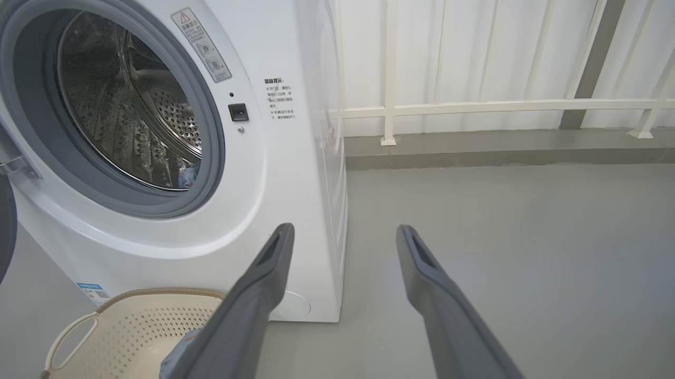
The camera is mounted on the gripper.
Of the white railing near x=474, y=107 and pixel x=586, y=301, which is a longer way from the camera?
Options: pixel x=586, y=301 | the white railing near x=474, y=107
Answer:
the white railing near x=474, y=107
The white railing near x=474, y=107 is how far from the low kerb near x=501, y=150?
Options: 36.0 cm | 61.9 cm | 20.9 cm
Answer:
20.9 cm
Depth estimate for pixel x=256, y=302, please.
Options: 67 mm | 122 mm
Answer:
67 mm
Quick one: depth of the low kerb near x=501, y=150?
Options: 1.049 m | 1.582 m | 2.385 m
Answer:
1.049 m
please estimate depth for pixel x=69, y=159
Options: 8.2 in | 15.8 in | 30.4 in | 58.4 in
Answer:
15.8 in
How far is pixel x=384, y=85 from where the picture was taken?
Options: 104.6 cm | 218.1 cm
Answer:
104.6 cm
